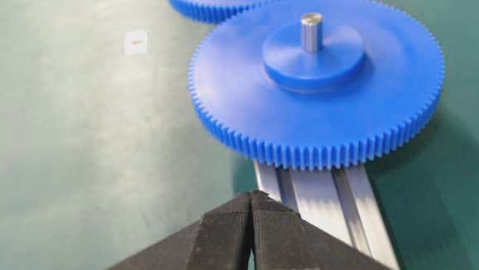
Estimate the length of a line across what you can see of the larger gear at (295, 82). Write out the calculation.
Physical size ≈ 14.7 cm
Endpoints: (189, 82), (443, 82)
Size in pixels = 443 - 189 = 254 px
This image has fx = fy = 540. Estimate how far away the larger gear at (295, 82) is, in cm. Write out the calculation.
Depth = focal length × physical size / size in pixels = 540 × 14.7 / 254 = 31.3 cm
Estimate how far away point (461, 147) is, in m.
0.341
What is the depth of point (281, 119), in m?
0.296
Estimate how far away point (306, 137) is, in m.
0.286
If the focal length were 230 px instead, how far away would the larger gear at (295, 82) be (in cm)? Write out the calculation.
Depth = focal length × physical size / size in pixels = 230 × 14.7 / 254 = 13.3 cm
